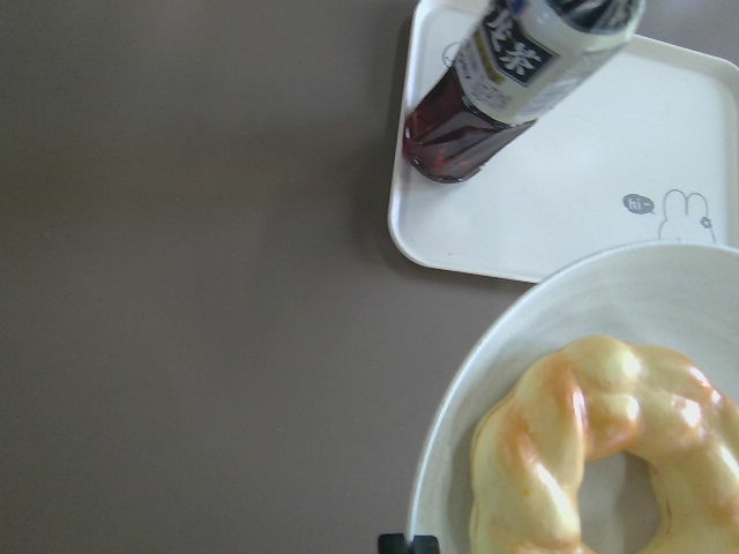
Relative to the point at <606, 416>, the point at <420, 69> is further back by 0.250 m.
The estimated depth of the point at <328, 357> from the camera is 0.365 m.
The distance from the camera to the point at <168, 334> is 0.340 m.
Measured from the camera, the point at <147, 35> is 0.368 m away.
